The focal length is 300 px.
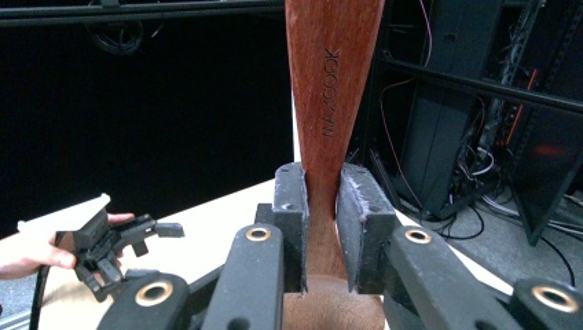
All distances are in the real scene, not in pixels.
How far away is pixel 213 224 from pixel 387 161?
1249 mm

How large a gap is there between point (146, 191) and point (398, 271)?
1.214 m

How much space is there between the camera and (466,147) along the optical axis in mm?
1420

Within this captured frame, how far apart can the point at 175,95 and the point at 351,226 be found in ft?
3.570

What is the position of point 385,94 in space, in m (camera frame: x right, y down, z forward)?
(0.469, -0.350, 1.480)

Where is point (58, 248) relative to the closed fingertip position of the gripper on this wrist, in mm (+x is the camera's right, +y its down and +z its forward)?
(-296, 97, 254)

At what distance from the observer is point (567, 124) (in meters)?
1.191

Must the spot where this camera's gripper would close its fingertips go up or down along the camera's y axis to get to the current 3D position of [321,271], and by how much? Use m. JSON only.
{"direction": "down", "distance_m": 0.029}

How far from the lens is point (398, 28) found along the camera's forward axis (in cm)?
130.5

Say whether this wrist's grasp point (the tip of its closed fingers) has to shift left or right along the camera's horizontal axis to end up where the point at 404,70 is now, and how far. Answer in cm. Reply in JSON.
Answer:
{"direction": "right", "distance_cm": 46.0}

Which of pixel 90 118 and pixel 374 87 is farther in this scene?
pixel 374 87

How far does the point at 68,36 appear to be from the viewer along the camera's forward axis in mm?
829

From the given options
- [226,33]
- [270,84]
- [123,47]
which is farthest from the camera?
[270,84]

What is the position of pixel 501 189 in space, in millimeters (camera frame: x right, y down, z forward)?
(1204, 139, 1699)

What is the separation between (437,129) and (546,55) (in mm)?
659

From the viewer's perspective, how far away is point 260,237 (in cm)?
6.7

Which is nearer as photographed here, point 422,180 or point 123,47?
point 123,47

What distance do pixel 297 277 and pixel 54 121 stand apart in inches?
42.88

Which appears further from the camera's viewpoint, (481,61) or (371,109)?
(371,109)

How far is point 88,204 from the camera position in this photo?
1.232ft

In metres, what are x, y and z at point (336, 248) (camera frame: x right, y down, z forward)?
(0.015, 0.027, 0.097)

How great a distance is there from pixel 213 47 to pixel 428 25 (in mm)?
849

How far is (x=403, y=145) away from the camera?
150.8 cm

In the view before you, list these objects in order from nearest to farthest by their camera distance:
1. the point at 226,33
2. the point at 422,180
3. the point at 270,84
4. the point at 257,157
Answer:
the point at 226,33
the point at 270,84
the point at 257,157
the point at 422,180

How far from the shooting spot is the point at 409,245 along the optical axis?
6.4 centimetres

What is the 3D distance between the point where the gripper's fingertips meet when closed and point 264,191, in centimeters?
55.7

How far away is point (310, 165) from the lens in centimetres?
8.8
